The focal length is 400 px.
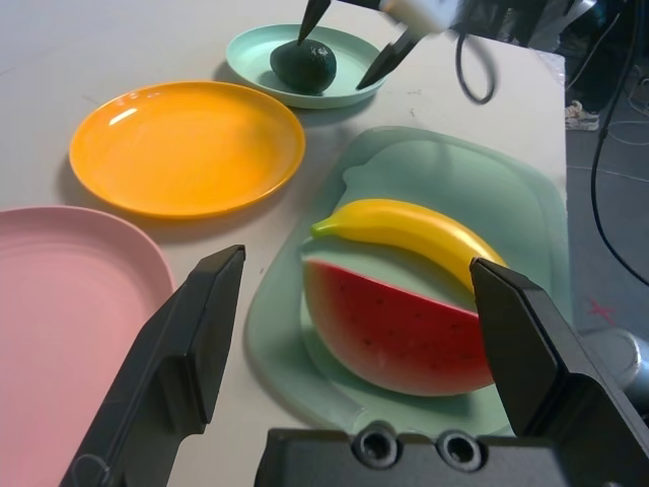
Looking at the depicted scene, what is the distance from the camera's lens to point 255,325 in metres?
0.262

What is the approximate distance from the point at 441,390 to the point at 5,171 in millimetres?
381

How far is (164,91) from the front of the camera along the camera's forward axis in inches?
16.25

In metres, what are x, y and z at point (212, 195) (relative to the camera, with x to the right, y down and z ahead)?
(-0.094, -0.043, 0.333)

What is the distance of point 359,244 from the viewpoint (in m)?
0.316

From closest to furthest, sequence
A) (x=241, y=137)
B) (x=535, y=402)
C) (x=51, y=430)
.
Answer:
(x=535, y=402)
(x=51, y=430)
(x=241, y=137)

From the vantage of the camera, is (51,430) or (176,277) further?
(176,277)

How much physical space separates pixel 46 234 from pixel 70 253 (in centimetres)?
2.2

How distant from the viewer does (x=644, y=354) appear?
44.8cm

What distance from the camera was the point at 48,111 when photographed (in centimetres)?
39.4

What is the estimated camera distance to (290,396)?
0.232 m

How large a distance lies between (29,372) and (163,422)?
204 millimetres

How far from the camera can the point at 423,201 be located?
0.357 m

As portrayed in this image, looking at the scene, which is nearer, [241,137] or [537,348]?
[537,348]

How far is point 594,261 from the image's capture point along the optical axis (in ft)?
4.593

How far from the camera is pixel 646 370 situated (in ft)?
1.427

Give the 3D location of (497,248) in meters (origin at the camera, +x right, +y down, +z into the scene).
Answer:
(0.142, 0.001, 0.327)

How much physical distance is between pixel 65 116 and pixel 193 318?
406 millimetres

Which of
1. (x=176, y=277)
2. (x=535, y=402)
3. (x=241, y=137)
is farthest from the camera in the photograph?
(x=241, y=137)

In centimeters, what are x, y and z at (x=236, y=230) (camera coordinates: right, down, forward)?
(-7.0, -1.3, 31.7)

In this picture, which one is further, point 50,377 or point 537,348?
point 50,377

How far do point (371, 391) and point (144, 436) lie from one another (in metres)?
0.181

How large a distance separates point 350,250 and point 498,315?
206mm
